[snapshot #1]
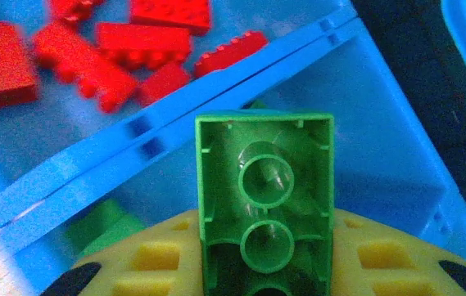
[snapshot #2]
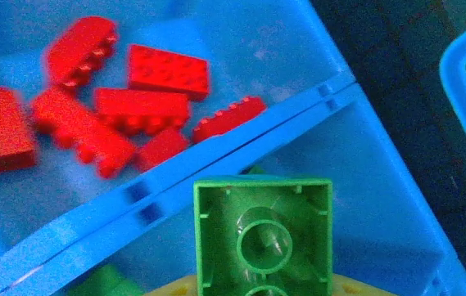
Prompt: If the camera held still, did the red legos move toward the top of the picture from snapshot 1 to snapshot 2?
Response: no

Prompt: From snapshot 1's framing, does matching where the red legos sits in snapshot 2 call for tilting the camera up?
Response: yes

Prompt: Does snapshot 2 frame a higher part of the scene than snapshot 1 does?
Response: yes

